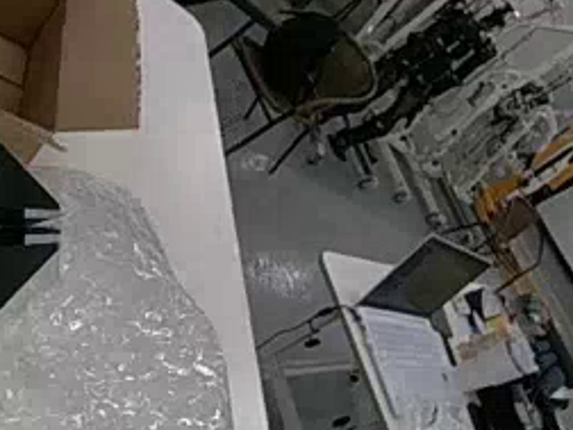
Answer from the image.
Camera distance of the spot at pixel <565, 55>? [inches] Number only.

244.5

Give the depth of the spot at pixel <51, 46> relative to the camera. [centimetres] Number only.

53.3

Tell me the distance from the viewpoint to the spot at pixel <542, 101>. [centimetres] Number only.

386.1

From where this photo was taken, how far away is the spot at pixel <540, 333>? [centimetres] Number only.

508.8

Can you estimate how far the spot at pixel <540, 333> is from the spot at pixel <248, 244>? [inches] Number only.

157.7

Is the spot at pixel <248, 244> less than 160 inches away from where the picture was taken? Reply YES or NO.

YES

